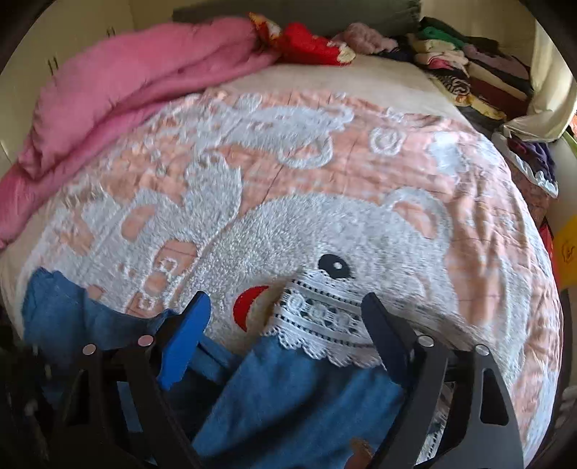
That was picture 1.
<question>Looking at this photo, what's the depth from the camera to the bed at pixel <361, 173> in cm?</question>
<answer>26.2 cm.</answer>
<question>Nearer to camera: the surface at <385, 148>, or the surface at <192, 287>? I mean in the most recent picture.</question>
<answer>the surface at <192, 287></answer>
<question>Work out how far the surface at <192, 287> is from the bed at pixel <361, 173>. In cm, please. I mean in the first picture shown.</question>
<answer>It's about 23.3 cm.</answer>
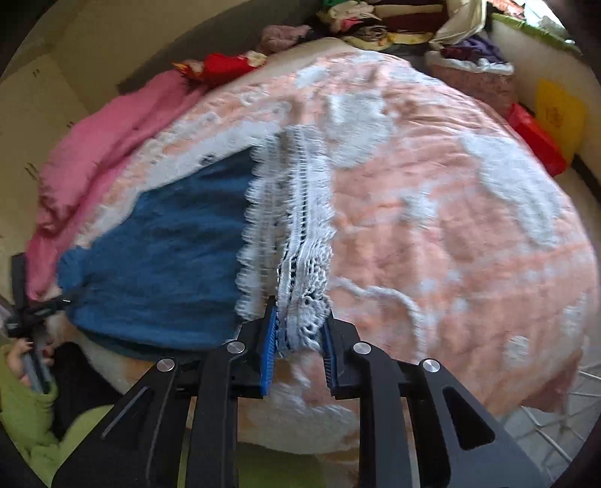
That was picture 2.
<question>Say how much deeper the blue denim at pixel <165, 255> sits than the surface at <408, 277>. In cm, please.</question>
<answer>Around 8.0 cm deeper.</answer>
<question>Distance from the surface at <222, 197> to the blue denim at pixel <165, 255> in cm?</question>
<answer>Roughly 8.5 cm in a straight line.</answer>
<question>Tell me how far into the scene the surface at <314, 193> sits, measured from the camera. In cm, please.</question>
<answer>About 16.2 cm.</answer>
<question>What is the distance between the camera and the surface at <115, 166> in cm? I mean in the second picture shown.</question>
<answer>The depth is 62.2 cm.</answer>
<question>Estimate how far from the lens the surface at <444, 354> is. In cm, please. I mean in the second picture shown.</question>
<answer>Its depth is about 9.9 cm.</answer>
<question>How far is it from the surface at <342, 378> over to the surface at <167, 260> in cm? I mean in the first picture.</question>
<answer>Around 19.0 cm.</answer>
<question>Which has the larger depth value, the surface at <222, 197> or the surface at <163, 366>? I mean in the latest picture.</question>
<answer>The surface at <222, 197> is more distant.</answer>
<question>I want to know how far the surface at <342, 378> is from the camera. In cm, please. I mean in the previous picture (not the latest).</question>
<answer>Approximately 11.4 cm.</answer>
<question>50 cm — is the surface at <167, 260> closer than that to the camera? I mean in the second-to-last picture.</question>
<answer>Yep.</answer>
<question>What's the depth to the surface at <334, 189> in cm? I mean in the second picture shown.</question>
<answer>Somewhere near 18.6 cm.</answer>
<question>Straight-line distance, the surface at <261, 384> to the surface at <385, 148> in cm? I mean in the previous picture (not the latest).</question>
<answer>roughly 33.1 cm</answer>
